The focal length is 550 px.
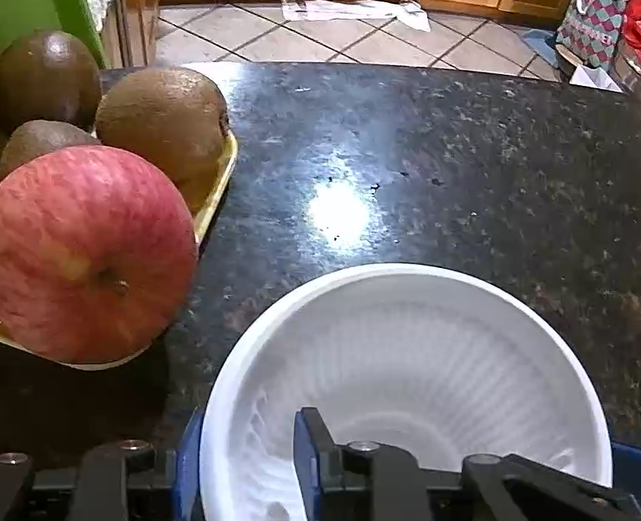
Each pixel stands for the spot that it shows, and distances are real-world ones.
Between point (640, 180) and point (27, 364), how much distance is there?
380 mm

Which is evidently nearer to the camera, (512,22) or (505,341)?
(505,341)

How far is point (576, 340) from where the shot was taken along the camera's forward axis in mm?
251

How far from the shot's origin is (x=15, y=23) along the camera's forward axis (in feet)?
0.976

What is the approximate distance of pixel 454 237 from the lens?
0.901 ft

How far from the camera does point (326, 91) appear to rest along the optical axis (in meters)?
0.325

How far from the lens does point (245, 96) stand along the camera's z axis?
0.312 m

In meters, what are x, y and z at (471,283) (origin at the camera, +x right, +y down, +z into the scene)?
(0.053, 0.007, 0.189)

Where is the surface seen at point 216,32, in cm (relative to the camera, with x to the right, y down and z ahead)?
(-38.9, -90.1, 201.7)

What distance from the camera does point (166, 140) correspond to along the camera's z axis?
0.775 feet

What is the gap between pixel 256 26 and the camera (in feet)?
6.781

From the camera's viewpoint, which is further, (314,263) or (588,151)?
(588,151)

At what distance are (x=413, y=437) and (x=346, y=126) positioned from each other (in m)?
0.182

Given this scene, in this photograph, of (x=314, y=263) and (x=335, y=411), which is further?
(x=314, y=263)

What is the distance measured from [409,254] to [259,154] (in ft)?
0.310

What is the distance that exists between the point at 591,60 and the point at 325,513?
2.325 m

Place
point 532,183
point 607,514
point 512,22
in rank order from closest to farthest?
point 607,514 < point 532,183 < point 512,22

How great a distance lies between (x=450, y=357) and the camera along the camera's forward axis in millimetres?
194

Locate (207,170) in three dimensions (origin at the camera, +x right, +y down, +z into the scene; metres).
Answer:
(-0.053, -0.043, 0.255)

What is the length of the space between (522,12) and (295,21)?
3.612 feet

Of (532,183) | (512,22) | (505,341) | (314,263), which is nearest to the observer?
(505,341)

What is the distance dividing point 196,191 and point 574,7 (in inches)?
91.30

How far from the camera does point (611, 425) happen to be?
227 mm
